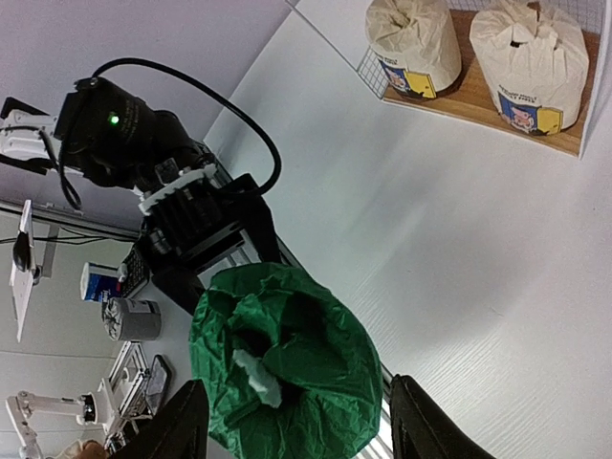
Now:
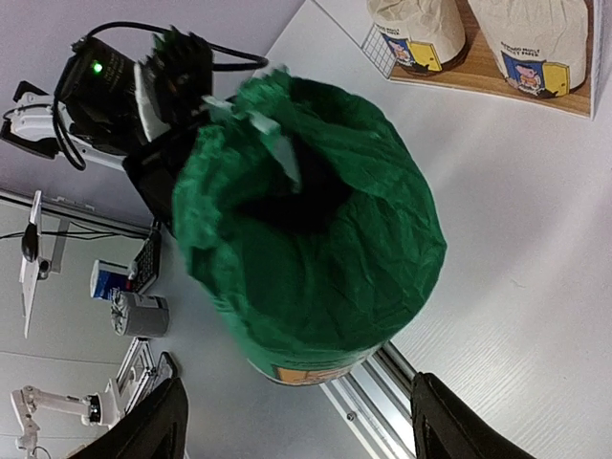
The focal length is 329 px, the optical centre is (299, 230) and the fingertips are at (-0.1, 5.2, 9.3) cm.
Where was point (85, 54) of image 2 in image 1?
[95, 97]
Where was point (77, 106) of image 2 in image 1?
[88, 157]
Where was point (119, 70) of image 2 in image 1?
[135, 120]
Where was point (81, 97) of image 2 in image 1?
[95, 150]
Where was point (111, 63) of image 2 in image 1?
[127, 113]
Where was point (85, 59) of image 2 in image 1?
[96, 104]
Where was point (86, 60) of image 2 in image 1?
[99, 107]
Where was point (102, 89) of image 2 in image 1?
[118, 141]
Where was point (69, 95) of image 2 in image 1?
[82, 149]
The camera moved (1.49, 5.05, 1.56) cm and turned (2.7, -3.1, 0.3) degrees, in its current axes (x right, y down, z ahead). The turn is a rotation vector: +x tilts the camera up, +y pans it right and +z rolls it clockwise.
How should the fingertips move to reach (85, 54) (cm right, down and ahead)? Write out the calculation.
Match in image 1: (95, 97)
Lens distortion: too large to triangulate
Depth: about 17.9 cm
Right of the camera: about -15.4 cm
Down from the camera: about -12.6 cm
From the fingertips = (right, down, depth) - fingertips = (-15.4, -12.6, 17.9) - (-0.1, 5.2, 9.3) = (-15.3, -17.8, 8.6) cm
Would the fingertips close on that exact spot? no
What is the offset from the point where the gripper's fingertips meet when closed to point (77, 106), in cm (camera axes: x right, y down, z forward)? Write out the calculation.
Match in image 1: (88, 157)
Lens distortion: too large to triangulate
Depth: about 19.9 cm
Right of the camera: about -16.8 cm
Down from the camera: about -9.4 cm
From the fingertips = (right, down, depth) - fingertips = (-16.8, -9.4, 19.9) - (-0.1, 5.2, 9.3) = (-16.7, -14.6, 10.6) cm
Would the fingertips close on that exact spot? no
